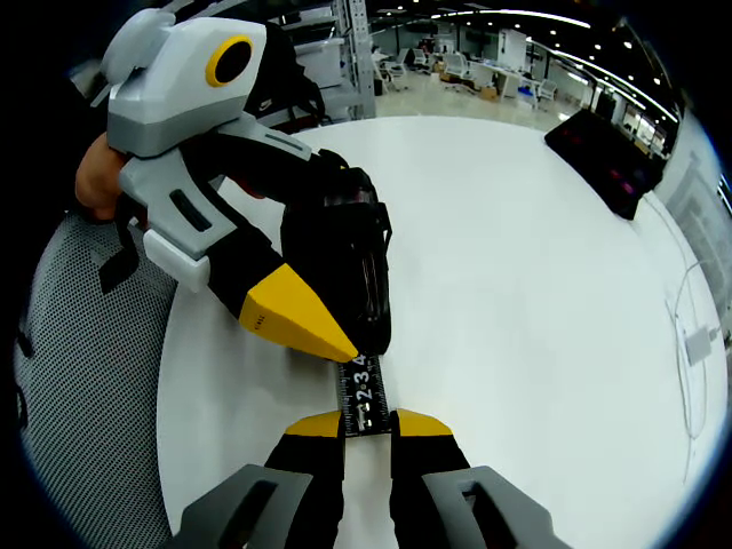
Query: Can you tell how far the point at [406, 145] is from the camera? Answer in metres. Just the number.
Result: 0.283
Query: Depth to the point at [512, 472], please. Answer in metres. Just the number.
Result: 0.098
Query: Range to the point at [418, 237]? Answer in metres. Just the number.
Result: 0.194
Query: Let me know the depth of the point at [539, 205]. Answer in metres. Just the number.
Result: 0.212
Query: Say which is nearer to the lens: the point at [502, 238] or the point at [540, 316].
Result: point at [540, 316]
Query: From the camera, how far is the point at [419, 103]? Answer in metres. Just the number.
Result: 2.202
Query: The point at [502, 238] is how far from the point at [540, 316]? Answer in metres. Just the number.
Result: 0.077
